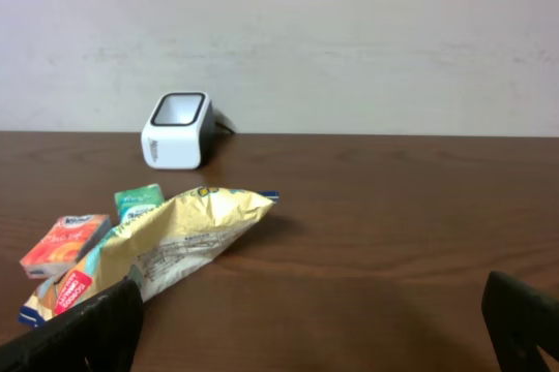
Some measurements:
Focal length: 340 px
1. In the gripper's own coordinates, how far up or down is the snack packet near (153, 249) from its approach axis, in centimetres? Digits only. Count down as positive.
9.4
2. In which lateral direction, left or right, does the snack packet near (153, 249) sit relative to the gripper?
left
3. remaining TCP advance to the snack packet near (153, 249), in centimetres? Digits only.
15.9
